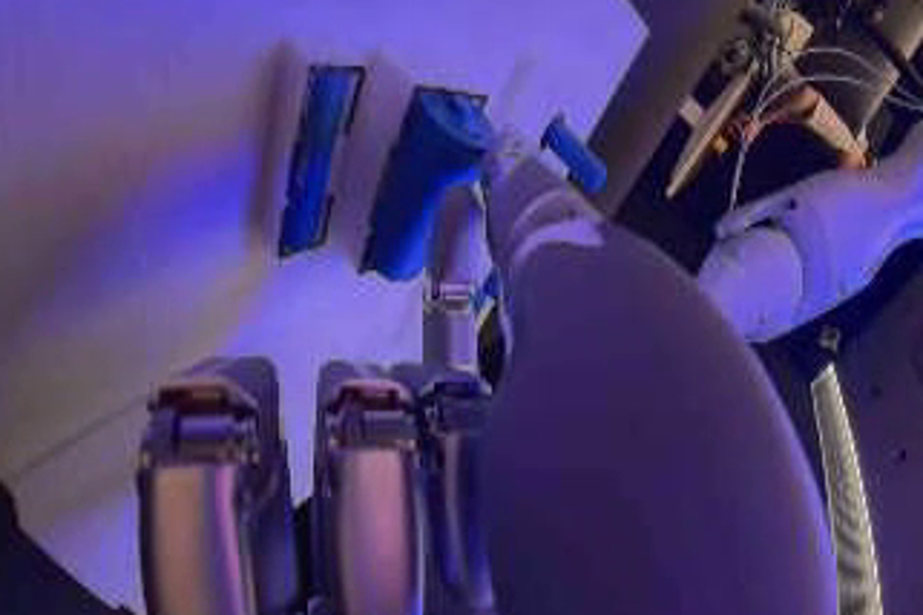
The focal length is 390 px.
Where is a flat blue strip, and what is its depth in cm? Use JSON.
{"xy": [317, 159], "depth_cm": 11.0}
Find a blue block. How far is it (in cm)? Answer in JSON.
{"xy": [424, 185], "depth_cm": 12.6}
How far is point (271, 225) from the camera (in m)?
0.120
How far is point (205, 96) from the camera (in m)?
0.075
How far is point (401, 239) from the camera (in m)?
0.139
